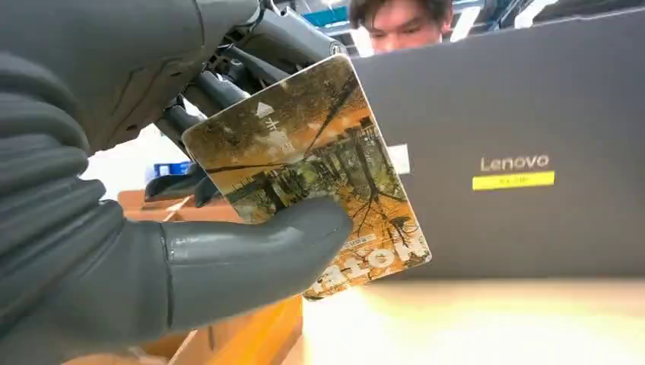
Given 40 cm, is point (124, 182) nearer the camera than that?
No
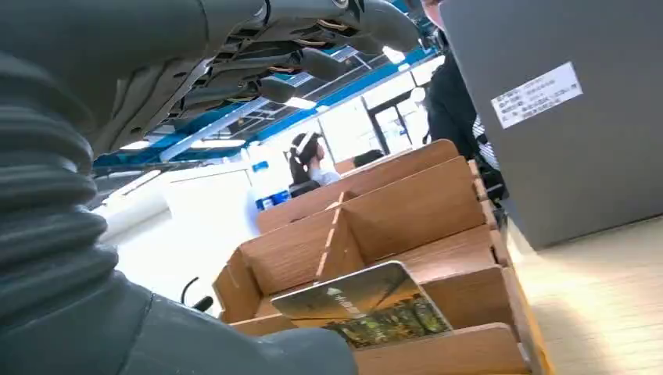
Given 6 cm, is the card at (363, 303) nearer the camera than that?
No
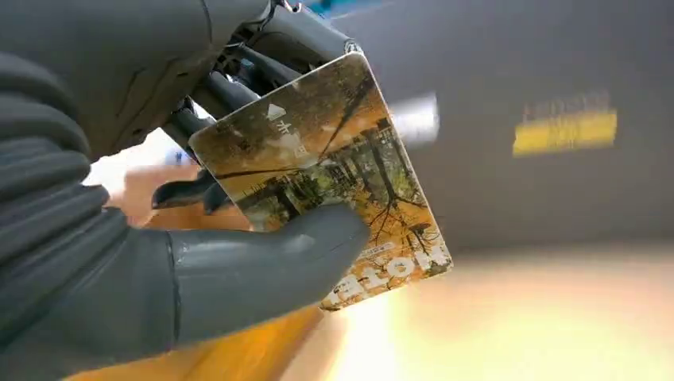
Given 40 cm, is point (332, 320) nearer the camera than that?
Yes
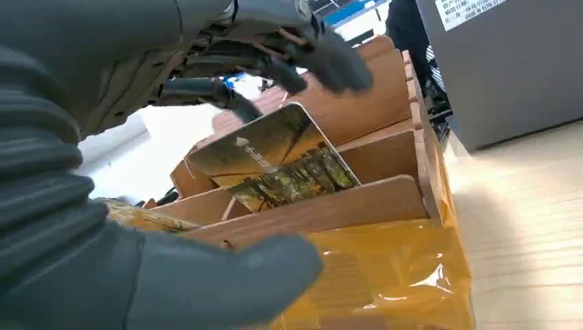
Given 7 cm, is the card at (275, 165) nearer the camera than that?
No
